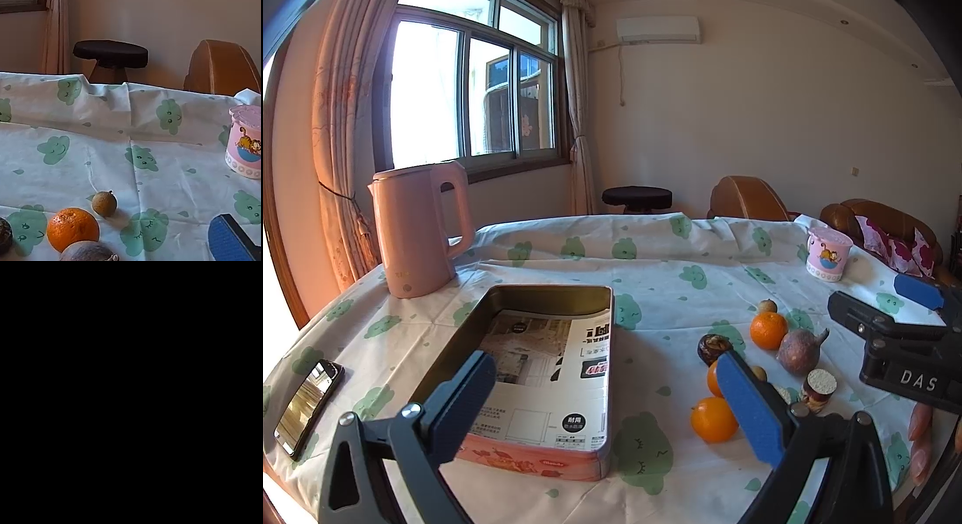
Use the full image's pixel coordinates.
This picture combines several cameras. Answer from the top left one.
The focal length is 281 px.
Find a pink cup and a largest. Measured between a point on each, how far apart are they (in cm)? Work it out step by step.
Pink cup: at (257, 142), depth ~ 34.0 cm
Largest: at (72, 229), depth ~ 22.5 cm
Difference in the image plane ~ 25.6 cm
Depth difference = 34.0 - 22.5 = 11.5 cm
Total distance = sqrt(difference in the image plane**2 + depth difference**2) = sqrt(25.6**2 + 11.5**2) = 28.1 cm
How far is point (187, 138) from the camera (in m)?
0.446
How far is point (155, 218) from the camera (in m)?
0.280
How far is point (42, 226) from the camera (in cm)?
26.6
